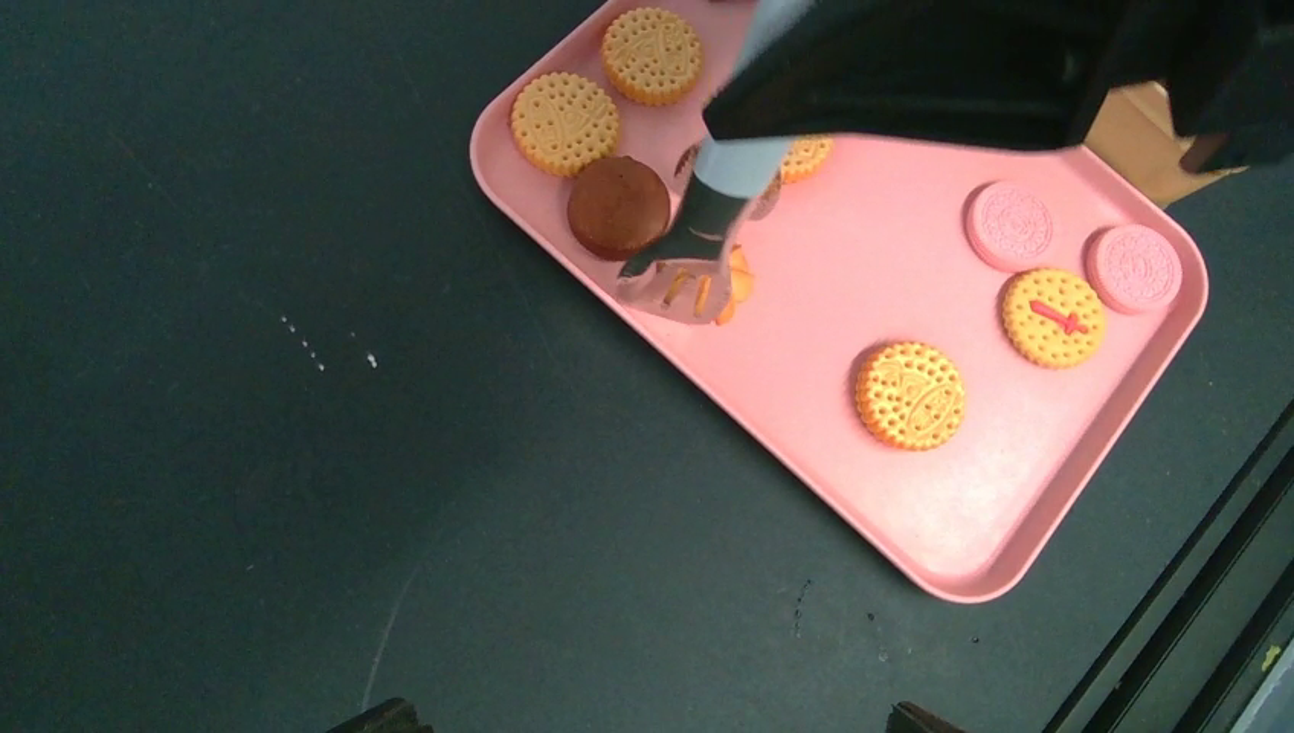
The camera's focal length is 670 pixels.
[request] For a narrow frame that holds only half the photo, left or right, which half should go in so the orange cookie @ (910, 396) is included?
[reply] Right
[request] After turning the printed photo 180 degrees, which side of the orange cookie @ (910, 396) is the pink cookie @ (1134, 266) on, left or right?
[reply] Left
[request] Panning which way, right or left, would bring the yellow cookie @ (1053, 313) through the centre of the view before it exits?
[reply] Right
